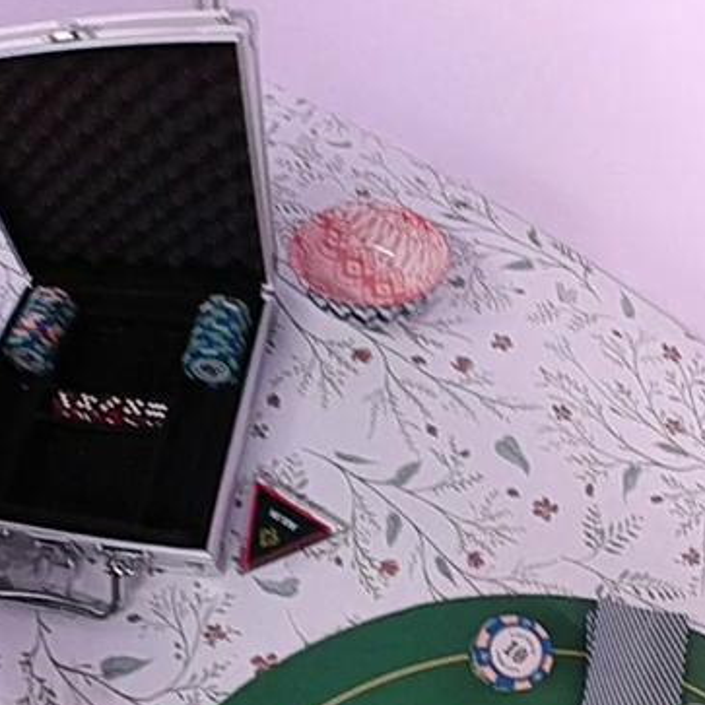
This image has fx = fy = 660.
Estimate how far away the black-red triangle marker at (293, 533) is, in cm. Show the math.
Actual size: about 4.7 cm
Edges: (249, 525), (326, 539)
Apparent size = sqrt((326 - 249)^2 + (539 - 525)^2) = 78 px
Depth = focal length * actual size / apparent size = 660 * 4.7 / 78 = 39.8 cm
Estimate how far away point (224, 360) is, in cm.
42.5
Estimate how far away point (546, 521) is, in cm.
41.2
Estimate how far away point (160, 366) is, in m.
0.46
